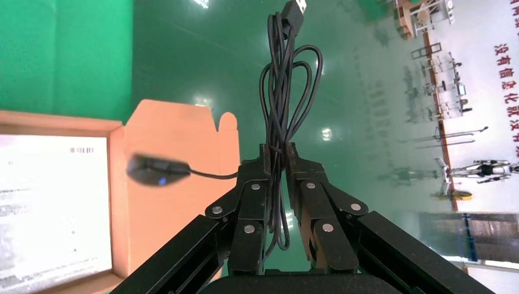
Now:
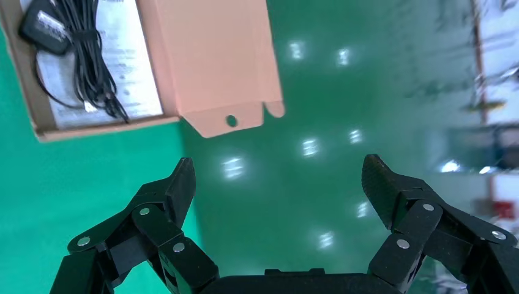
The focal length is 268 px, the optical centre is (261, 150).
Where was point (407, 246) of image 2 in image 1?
on the gripper
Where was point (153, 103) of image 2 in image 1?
[103, 257]
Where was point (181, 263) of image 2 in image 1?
on the gripper
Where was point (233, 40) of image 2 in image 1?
[199, 182]
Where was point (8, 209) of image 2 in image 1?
out of view
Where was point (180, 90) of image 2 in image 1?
[135, 243]
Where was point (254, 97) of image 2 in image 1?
hidden
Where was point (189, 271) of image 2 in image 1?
on the gripper
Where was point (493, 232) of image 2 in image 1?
on the gripper
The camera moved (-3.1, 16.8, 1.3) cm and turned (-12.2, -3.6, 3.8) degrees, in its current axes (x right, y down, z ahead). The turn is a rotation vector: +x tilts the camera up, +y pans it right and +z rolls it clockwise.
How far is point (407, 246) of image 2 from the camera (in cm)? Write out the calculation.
In image 1: it moves with the camera, so can't triangulate
Depth ≈ 8.0 cm
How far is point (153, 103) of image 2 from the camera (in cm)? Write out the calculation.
In image 1: (103, 257)
Lens distortion: small
With the camera's turn undone = (103, 257) rotated by (12.2, 3.6, -3.8) degrees = (138, 201)
Disparity in y = 201 − 103 = 98 px
Pixels from centre = 201 − 150 = 51 px
Depth = (focal length × move down − pixels from centre × move ahead) / disparity = (268 × 16.8 − 51 × 1.3) / 98 = (4502.4 − 66.3) / 98 = 4436.1 / 98 = 45.3 cm
